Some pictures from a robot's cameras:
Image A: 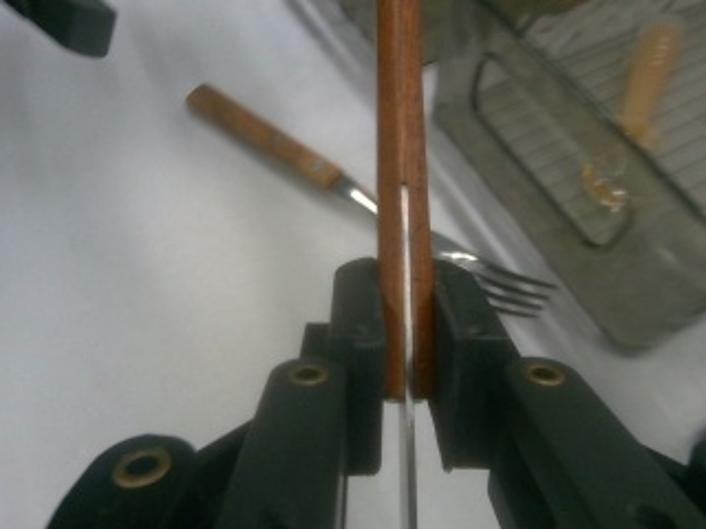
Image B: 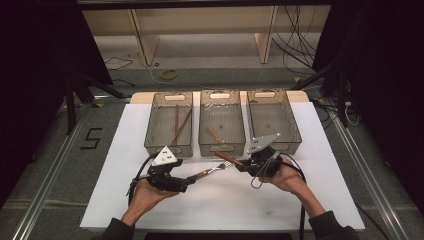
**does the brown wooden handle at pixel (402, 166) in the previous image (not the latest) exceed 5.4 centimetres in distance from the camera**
yes

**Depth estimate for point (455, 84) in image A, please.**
20.9 centimetres

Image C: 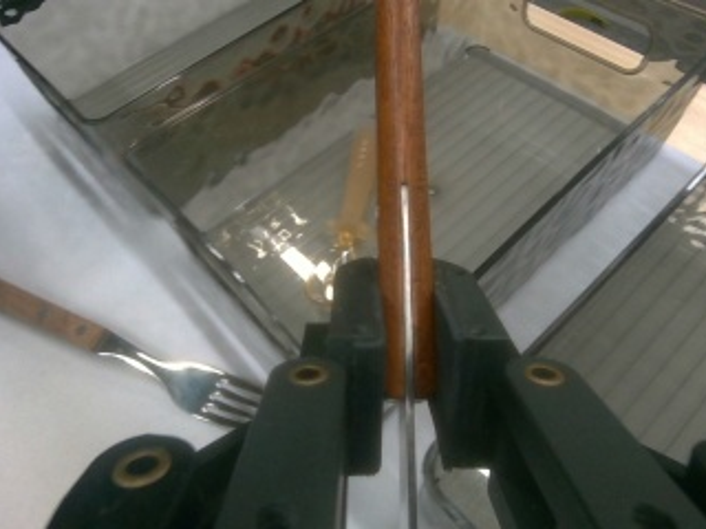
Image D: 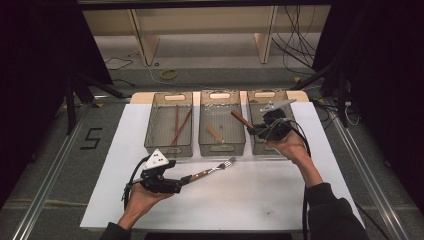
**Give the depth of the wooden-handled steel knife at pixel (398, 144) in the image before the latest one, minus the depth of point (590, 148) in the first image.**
-5.7 centimetres

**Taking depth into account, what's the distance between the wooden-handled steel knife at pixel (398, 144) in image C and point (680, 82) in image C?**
19.2 centimetres

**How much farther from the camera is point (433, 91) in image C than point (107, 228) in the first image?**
10.9 centimetres

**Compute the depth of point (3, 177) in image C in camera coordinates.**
32.1 centimetres

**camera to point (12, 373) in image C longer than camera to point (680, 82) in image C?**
yes

